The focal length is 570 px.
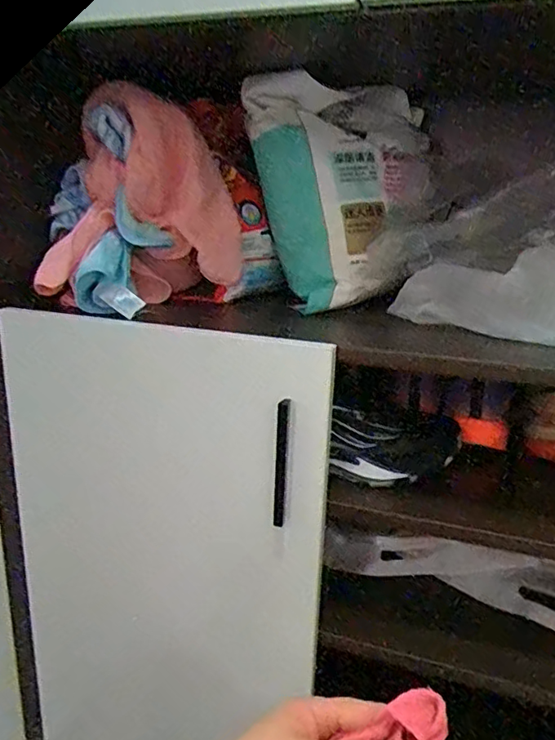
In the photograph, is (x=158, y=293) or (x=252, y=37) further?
(x=158, y=293)

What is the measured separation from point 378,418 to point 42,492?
0.472m

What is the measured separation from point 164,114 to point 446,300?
414mm

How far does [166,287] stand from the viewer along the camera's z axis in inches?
33.58

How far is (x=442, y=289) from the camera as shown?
0.698 meters

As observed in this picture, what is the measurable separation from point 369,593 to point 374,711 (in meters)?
0.466

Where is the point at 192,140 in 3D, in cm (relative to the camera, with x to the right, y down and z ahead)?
(-11.1, -29.9, 74.9)

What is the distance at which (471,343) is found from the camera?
2.365 ft

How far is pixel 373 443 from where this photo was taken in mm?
703

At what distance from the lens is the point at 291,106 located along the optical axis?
0.728m

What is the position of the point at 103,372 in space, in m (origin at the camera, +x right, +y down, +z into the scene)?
(-0.239, 0.003, 0.786)

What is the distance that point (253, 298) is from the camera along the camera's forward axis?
84.9 centimetres

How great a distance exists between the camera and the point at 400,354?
2.303ft

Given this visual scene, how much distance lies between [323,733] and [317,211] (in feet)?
1.896

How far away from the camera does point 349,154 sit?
0.746 meters

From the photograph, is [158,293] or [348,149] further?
[158,293]

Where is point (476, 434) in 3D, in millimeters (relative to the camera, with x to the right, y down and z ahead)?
(262, 86, 756)

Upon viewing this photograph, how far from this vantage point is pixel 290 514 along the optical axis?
65.0cm

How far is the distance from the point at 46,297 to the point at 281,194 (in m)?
0.359

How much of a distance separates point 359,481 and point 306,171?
39.6 cm
